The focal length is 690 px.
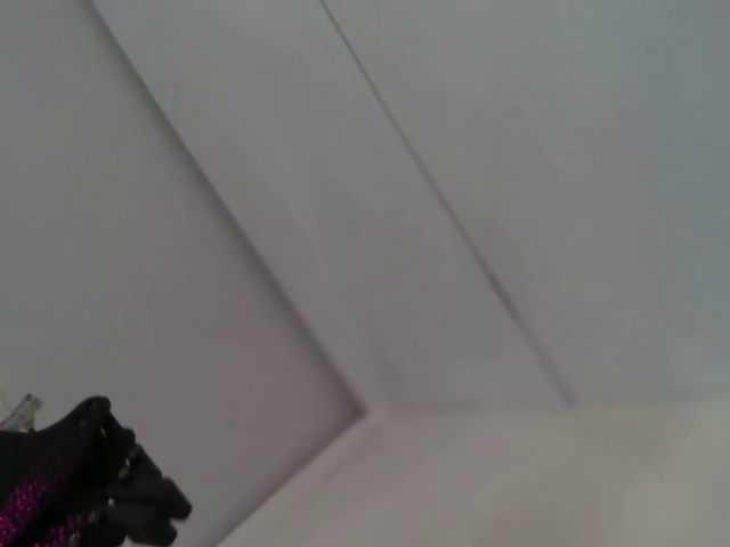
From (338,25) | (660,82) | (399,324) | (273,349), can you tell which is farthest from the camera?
(273,349)

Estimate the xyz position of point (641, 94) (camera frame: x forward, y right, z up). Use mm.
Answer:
(433, 167, 113)

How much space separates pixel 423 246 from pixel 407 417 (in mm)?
295

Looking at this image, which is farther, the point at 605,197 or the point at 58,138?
the point at 58,138

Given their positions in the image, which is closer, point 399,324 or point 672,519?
point 672,519

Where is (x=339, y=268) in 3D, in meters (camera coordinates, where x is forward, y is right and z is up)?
(0.784, -0.038, 0.008)

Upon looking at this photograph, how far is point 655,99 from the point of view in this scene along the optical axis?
429 millimetres

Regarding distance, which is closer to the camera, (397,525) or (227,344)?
(397,525)

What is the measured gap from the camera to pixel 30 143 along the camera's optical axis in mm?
798

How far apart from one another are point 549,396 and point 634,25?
359 mm

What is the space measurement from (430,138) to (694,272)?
22.7cm

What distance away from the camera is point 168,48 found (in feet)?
2.561

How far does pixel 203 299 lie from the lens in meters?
0.883

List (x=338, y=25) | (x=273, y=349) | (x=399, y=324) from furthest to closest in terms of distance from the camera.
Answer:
1. (x=273, y=349)
2. (x=399, y=324)
3. (x=338, y=25)

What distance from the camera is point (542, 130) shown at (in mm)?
496

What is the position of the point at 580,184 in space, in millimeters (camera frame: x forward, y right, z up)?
(499, 149, 66)

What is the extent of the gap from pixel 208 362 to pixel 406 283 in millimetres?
312

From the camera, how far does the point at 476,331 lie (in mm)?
676

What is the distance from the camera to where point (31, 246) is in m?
0.784

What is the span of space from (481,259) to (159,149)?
477 millimetres

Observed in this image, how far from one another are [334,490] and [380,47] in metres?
0.488

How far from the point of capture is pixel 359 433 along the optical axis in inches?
36.04

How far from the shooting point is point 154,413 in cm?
83.4
